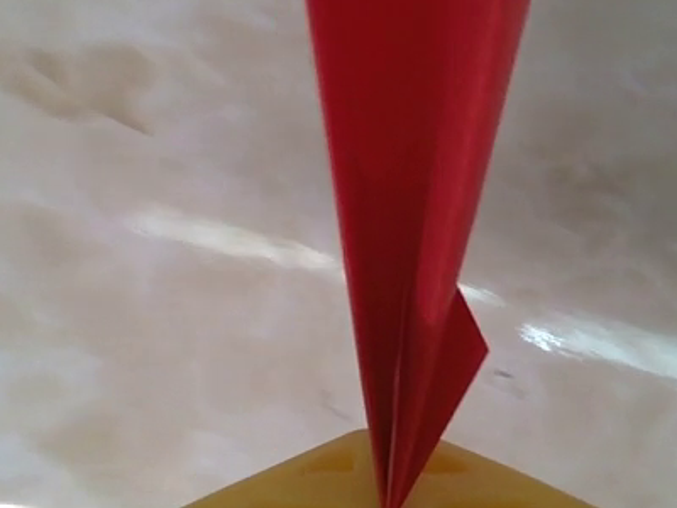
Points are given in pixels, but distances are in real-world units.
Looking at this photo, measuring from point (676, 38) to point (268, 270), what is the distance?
0.152 meters

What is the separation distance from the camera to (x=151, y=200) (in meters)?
0.217

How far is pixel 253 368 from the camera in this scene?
0.214 m

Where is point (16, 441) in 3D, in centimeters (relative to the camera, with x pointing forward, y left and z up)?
(22.0, 10.1, -5.9)

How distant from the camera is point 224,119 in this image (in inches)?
8.48

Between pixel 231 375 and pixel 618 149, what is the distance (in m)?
0.143

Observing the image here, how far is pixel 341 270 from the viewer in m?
0.213

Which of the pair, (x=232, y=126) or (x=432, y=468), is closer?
(x=432, y=468)

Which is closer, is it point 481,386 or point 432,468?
point 432,468

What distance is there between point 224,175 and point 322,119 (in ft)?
0.119

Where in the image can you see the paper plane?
(420, 55)

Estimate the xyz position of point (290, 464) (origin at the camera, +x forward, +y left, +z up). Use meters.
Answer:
(0.082, 0.006, -0.025)

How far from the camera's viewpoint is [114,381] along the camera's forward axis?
0.714ft

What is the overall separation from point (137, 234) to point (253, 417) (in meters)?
0.068

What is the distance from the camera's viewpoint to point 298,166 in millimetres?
214

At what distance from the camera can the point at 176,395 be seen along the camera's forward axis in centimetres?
21.6

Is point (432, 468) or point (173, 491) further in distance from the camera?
point (173, 491)

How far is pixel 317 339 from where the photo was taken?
0.699 feet
